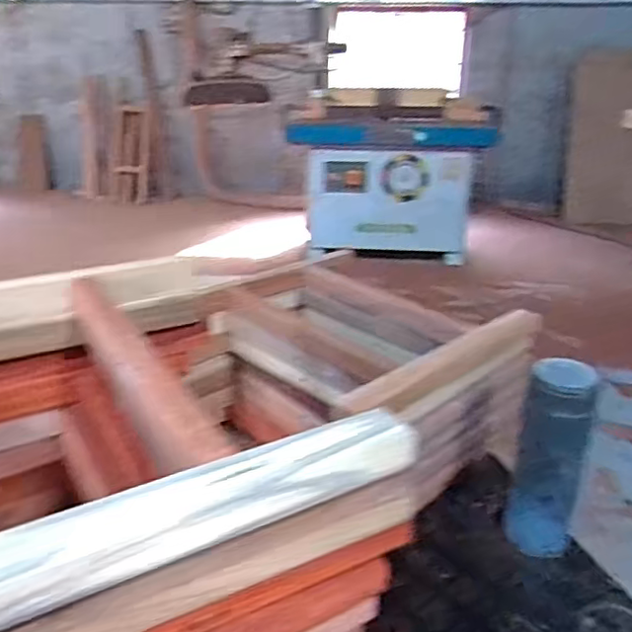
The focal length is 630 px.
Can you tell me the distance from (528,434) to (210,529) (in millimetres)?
448

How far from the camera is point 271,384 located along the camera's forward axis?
811 mm

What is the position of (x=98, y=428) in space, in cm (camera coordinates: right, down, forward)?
(-16.9, 8.7, 48.8)

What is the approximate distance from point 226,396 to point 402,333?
0.26 m

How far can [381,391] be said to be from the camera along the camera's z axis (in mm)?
602

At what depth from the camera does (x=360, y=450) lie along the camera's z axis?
312mm

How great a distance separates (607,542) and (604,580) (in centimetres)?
100.4

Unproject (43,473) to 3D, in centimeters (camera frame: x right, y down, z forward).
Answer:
(-24.3, 14.1, 56.2)

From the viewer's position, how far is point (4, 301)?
49.8 cm

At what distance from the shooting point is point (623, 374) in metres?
2.07

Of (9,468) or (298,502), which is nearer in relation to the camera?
(298,502)

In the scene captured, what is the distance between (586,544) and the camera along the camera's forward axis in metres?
1.52

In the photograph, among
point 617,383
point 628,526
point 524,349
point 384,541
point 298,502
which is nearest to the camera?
point 298,502

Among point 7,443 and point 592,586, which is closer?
point 7,443

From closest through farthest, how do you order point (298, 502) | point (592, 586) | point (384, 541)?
point (298, 502) → point (384, 541) → point (592, 586)

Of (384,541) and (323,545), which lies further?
(384,541)

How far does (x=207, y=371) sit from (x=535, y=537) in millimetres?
448

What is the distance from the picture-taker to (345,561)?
341mm

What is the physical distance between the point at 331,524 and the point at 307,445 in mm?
44

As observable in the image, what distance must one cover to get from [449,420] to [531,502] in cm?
11.6

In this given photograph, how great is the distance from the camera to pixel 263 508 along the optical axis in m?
0.29

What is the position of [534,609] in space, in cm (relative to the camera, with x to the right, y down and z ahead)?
(21.4, 28.7, 61.4)

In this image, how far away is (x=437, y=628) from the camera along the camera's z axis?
0.59m
